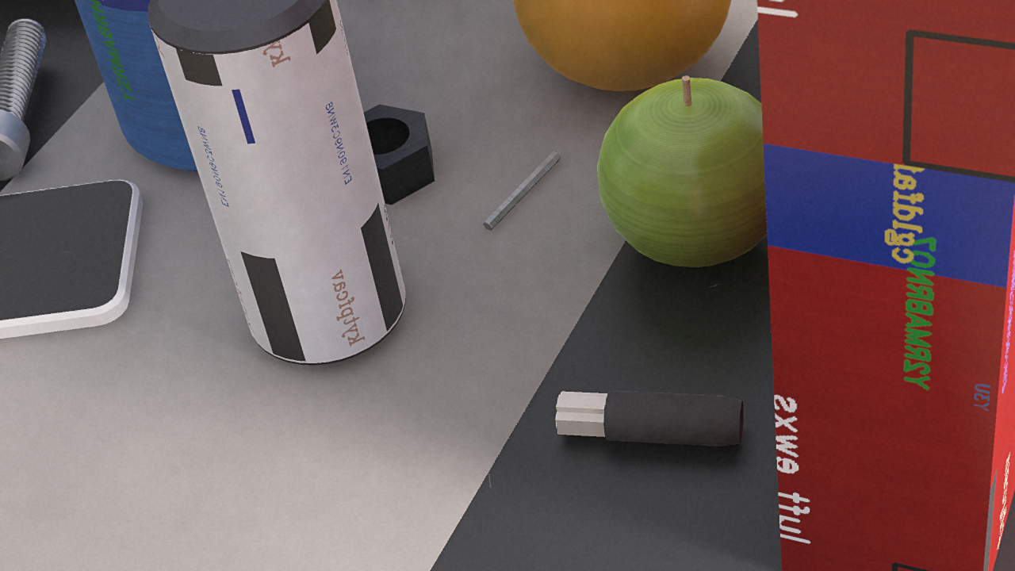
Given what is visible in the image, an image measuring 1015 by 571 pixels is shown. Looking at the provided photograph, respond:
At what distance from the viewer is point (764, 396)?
21.85 inches

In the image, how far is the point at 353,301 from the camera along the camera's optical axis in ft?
1.869

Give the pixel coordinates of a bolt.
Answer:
[17, 90]

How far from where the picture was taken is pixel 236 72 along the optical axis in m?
0.502

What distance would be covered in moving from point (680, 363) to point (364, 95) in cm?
18.9

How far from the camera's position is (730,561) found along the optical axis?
512 mm

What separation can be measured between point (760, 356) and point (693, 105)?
0.081 metres

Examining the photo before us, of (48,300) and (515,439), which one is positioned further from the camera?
(48,300)

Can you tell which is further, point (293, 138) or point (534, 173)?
point (534, 173)

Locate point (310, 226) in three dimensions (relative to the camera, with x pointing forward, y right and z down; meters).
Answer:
(0.544, -0.059, -0.018)

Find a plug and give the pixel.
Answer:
(652,417)

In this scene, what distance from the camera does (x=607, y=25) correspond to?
0.624m

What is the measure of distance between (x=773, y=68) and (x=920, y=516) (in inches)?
5.65

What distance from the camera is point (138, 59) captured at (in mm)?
629

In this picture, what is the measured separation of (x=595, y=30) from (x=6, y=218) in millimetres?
221

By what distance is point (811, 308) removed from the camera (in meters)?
0.430

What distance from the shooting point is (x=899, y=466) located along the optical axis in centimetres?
45.7

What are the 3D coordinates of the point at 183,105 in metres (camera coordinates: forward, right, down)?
(0.522, -0.093, -0.052)

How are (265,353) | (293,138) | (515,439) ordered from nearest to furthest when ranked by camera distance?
(293,138) < (515,439) < (265,353)
